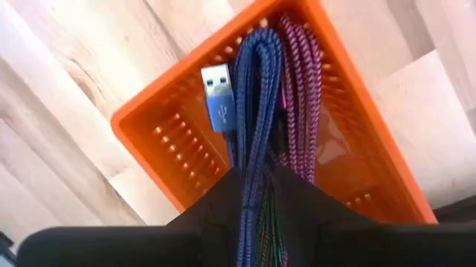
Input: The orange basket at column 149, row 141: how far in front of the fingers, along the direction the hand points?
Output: 3.1 centimetres.
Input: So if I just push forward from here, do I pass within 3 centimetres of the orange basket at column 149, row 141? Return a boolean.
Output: False
